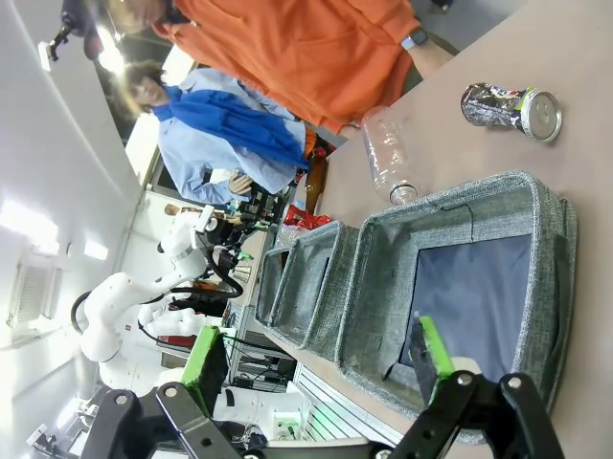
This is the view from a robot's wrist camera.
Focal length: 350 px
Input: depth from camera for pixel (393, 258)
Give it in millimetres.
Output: 498 mm
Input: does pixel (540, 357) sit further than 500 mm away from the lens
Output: Nope
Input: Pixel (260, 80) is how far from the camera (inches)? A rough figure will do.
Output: 31 in
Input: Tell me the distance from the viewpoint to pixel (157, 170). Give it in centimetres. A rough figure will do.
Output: 542 cm
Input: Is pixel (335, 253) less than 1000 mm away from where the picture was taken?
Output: Yep
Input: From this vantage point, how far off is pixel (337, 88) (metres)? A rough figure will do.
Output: 0.75 m
